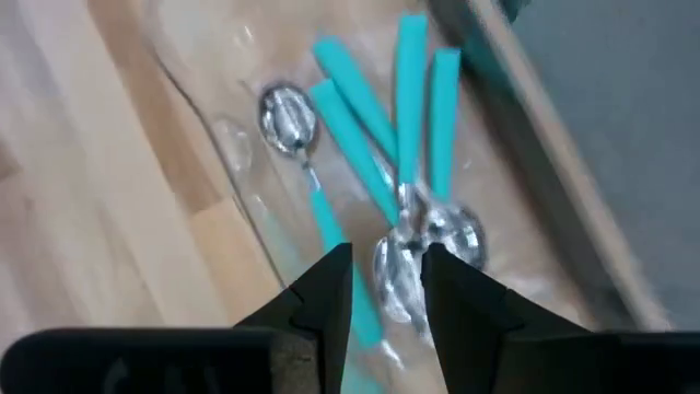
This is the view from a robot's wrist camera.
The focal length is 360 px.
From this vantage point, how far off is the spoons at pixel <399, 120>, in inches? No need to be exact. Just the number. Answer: 9
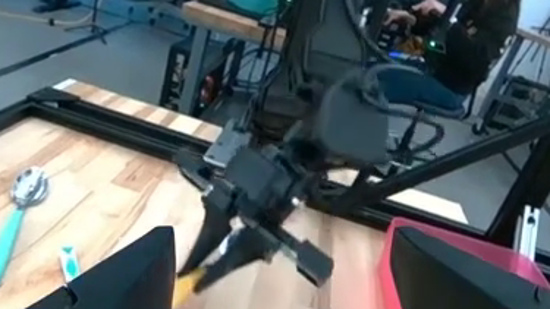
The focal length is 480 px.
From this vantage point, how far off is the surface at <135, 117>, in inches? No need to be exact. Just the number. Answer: 31
